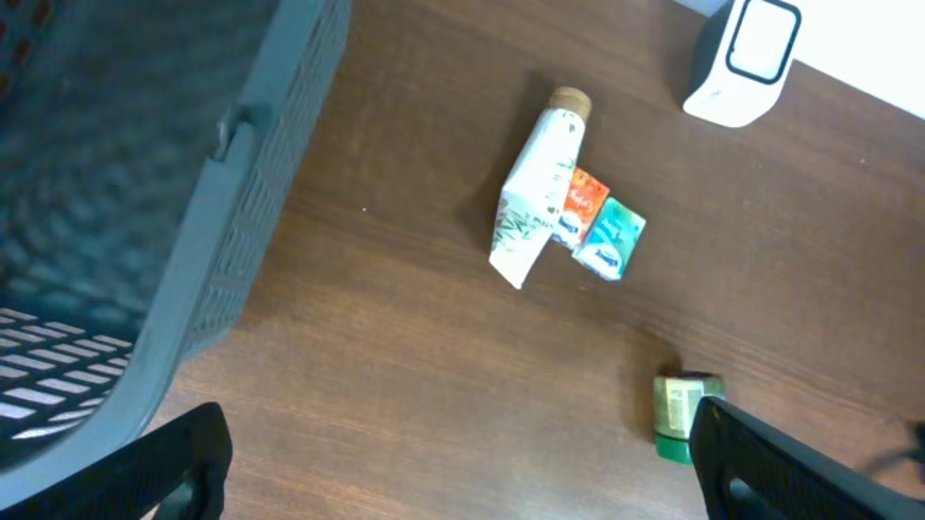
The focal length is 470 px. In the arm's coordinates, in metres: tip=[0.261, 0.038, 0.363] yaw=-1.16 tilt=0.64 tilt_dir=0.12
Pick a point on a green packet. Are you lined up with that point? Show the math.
Green packet: at (609, 246)
Where the gripper would land if lowered straight down: (383, 352)
Offset right in the image ~ 0.228 m
Offset up in the image ~ 0.110 m
Image right, in the arm's axes = (cos(yaw), sin(yaw)) = (cos(-1.16), sin(-1.16)) = (0.399, -0.917)
Image up, in the arm's axes = (-sin(yaw), cos(yaw)) = (0.917, 0.399)
Move = offset right * image right + offset up * image up = 0.228 * (0.399, -0.917) + 0.110 * (0.917, 0.399) = (0.192, -0.165) m
Target = tip + move = (0.261, 0.038) + (0.192, -0.165) = (0.453, -0.127) m
Length of the move = sqrt(0.192**2 + (-0.165)**2) = 0.253 m
Lined up (within 0.02 m)? 0.253 >= 0.02, so no
